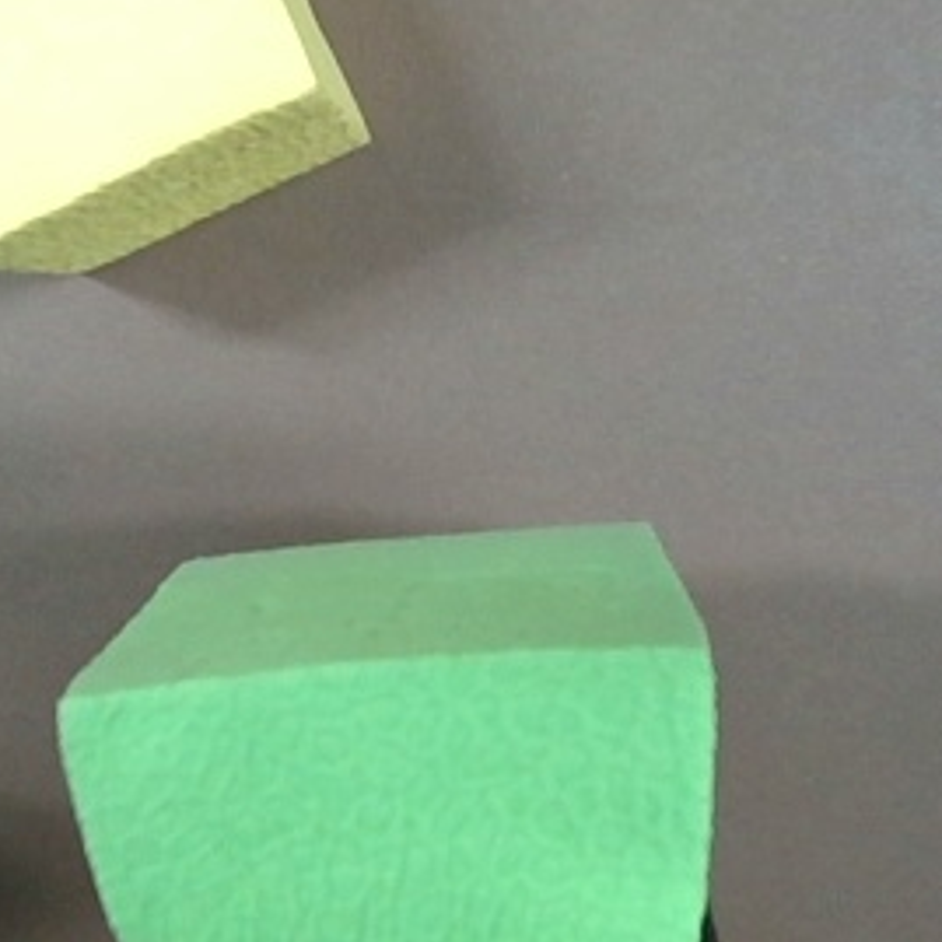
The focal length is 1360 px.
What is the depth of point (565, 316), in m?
0.246
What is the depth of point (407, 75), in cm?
24.2
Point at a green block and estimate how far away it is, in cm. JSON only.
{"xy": [390, 782], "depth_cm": 12.1}
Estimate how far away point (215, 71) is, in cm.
18.4
